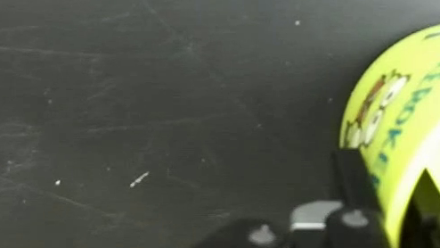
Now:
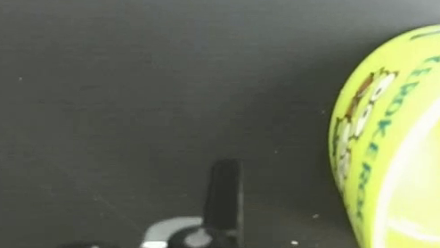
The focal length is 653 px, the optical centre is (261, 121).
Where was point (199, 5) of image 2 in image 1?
out of view
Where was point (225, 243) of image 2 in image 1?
on the gripper
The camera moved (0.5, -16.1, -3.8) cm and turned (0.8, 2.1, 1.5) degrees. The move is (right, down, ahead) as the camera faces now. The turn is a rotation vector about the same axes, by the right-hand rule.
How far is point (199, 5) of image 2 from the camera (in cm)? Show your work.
Same point in image 1: out of view, so can't triangulate
Estimated depth: about 23.0 cm
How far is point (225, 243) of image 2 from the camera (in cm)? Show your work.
Same point in image 1: it moves with the camera, so can't triangulate
Estimated depth: about 12.0 cm
